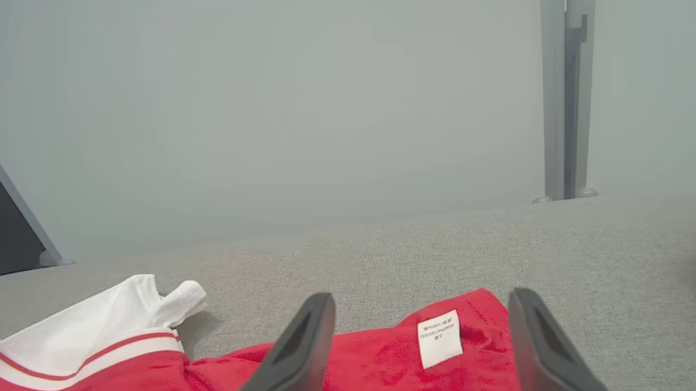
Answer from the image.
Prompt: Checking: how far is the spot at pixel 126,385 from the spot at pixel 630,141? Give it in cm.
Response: 70.7 cm

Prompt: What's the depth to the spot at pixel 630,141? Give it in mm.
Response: 635 mm

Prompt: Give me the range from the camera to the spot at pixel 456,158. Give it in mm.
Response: 695 mm

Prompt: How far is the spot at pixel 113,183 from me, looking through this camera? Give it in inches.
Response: 33.1 in

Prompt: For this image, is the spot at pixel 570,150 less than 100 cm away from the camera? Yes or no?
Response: Yes

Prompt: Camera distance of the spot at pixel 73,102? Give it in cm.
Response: 79.2 cm

